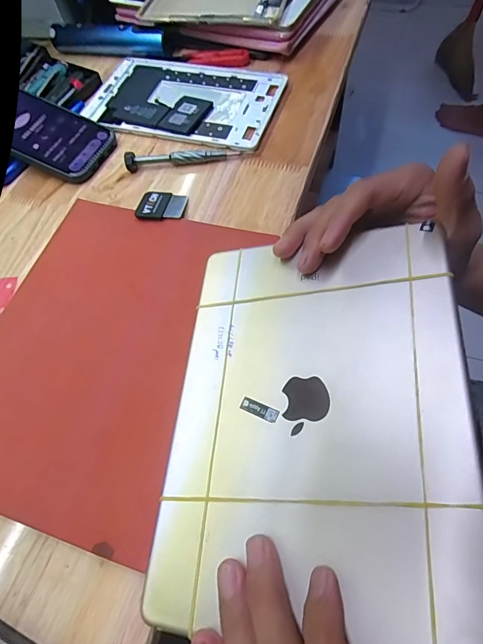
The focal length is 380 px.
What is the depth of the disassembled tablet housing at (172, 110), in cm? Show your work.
Opposite edges: (96, 91), (274, 113)
Actual size parallel to the image plane ≈ 19.6 cm
Size in pixels = √((274 - 96)² + (113 - 91)²) = 179 px
Depth = focal length · actual size / size in pixels = 380 · 19.6 / 179 = 41.6 cm
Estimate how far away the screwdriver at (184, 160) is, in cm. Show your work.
Opposite edges: (124, 156), (245, 152)
Actual size parallel to the image plane ≈ 11.8 cm
Size in pixels = √((245 - 124)² + (156 - 152)²) = 121 px
Depth = focal length · actual size / size in pixels = 380 · 11.8 / 121 = 37.1 cm
